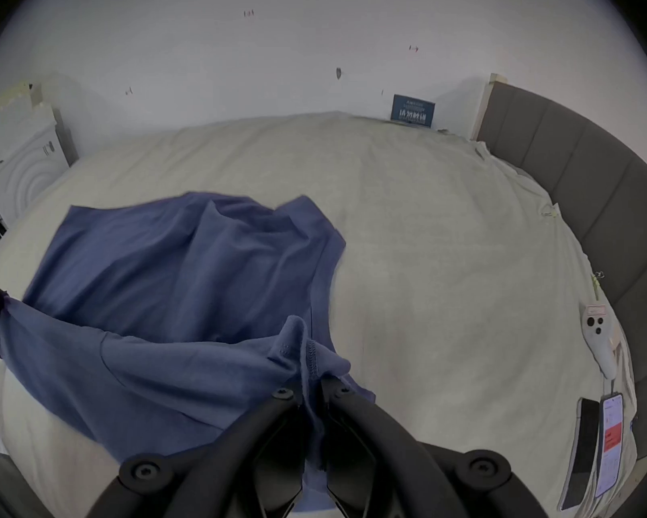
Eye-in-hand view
Between the spot at (452, 394) and the spot at (197, 371), the more distant from the lens is the spot at (452, 394).
In this image, the depth of the spot at (327, 328) is roughly 196 millimeters.
Relative to the camera, the spot at (372, 157) sits at a depth of 446 millimeters.
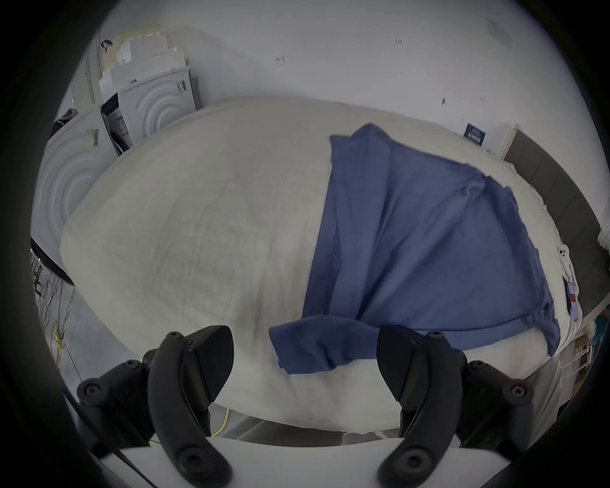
Between the spot at (241, 161) and the spot at (153, 303), the more distant from the lens is the spot at (241, 161).
In this image, the depth of the spot at (250, 91) is roughly 851 millimeters.
Relative to the camera, the spot at (305, 131) sits at a depth of 408 millimeters.
